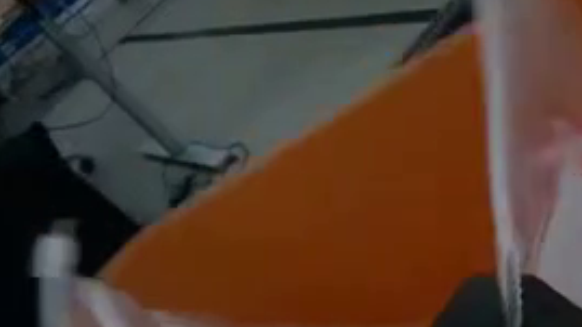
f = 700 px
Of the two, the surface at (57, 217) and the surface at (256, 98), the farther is the surface at (256, 98).
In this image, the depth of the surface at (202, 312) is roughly 29 cm.
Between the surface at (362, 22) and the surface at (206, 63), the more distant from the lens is the surface at (206, 63).
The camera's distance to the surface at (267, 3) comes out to 355 cm.
